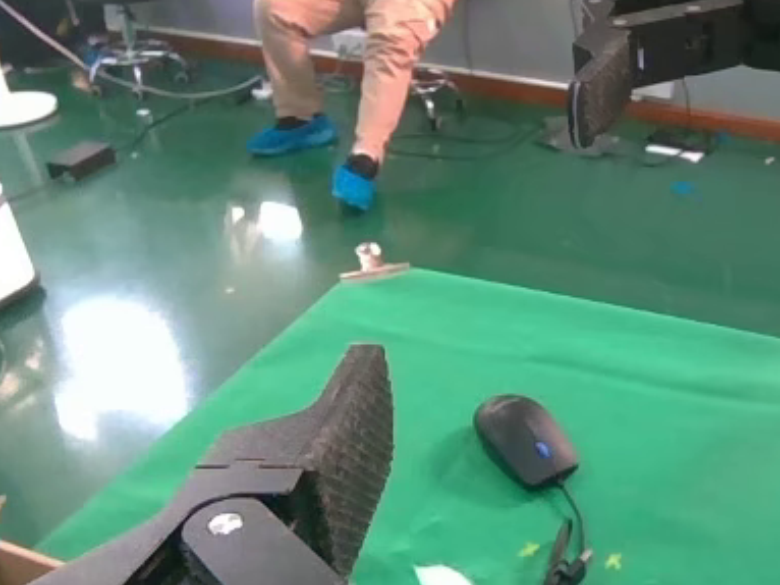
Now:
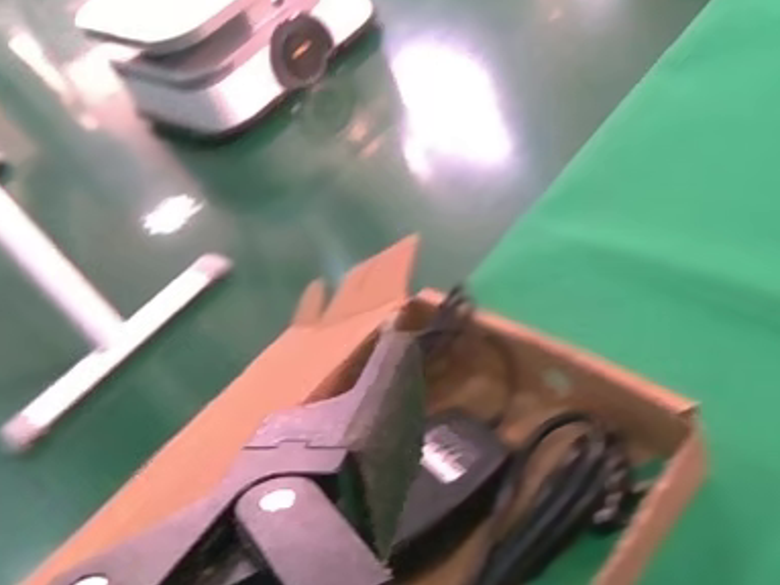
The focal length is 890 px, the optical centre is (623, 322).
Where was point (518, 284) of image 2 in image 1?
[93, 537]
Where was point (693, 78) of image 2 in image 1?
[275, 373]
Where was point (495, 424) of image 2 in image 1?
out of view
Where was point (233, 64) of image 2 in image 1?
out of view
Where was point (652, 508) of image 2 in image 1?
out of view
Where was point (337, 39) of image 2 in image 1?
out of view
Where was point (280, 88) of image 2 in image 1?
out of view
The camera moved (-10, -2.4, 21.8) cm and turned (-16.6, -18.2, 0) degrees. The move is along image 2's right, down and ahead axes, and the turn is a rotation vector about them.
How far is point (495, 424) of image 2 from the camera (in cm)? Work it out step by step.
Same point in image 1: out of view, so can't triangulate
Depth ≈ 43.9 cm
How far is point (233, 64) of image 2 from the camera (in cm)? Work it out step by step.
Same point in image 1: out of view, so can't triangulate
Depth ≈ 200.3 cm
